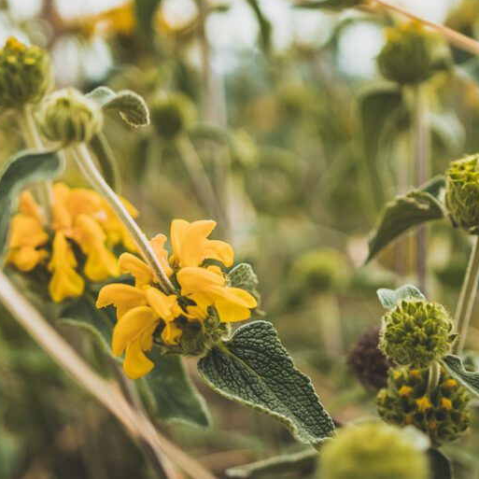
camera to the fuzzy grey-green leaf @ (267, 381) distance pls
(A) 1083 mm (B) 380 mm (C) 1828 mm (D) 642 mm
(B) 380 mm

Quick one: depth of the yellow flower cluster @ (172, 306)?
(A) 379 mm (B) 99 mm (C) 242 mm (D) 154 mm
(A) 379 mm

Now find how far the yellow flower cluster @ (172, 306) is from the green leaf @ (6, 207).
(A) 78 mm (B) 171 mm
(A) 78 mm

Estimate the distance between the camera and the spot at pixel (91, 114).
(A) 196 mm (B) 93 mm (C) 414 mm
(C) 414 mm

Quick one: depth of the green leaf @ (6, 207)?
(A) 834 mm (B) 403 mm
(B) 403 mm

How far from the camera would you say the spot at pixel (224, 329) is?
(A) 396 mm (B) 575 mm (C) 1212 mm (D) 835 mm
(A) 396 mm

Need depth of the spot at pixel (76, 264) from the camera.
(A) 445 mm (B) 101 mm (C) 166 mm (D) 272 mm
(A) 445 mm

